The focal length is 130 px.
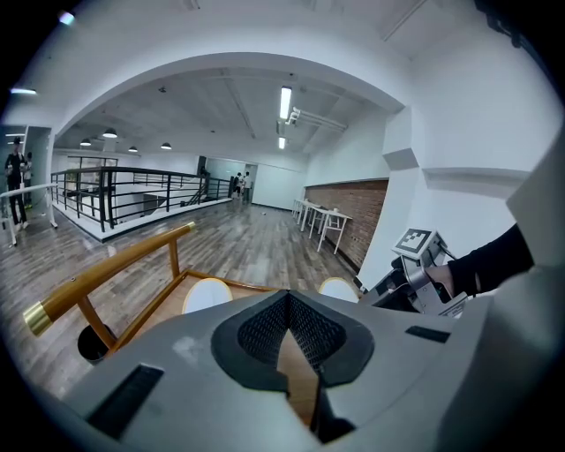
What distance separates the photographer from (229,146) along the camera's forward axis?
5037mm

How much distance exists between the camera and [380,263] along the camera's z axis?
1.268 meters

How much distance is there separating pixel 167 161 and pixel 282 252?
6.762m

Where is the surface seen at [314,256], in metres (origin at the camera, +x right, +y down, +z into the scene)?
(0.485, 0.521, 2.228)

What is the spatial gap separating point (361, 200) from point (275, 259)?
5.622ft

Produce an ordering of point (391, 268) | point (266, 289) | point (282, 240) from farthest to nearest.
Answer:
point (282, 240)
point (391, 268)
point (266, 289)

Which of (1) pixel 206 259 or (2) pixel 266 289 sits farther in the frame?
(1) pixel 206 259

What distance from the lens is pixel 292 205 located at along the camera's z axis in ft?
19.494

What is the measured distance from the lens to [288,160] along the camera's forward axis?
553.2 centimetres

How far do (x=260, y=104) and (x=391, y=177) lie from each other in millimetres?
3857

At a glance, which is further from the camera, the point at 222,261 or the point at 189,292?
the point at 222,261

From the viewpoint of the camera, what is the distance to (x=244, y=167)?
540.8cm

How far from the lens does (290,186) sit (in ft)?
18.949

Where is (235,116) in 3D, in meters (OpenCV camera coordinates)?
(-1.742, -3.763, 3.663)

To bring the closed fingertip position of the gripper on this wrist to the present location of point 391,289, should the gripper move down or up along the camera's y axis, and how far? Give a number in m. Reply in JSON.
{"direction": "down", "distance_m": 0.049}

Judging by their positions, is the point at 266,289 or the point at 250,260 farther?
the point at 250,260

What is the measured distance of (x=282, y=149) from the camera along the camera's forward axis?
540.7 centimetres

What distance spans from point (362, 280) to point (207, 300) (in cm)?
175.9

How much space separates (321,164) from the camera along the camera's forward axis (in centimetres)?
408.8

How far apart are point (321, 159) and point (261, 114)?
244.8cm

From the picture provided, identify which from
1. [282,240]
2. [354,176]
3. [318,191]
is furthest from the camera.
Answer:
[318,191]

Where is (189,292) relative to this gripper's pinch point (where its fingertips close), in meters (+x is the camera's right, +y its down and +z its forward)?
(-0.233, 0.102, 0.144)

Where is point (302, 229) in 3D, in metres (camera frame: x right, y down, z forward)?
(0.437, 0.085, 3.613)

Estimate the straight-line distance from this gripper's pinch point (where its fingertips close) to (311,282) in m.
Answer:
1.531

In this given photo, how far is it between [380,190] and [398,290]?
6.620ft

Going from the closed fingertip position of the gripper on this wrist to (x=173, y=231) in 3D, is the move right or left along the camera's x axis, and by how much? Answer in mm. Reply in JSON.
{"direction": "left", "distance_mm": 277}

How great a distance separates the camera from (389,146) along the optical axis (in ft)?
3.631
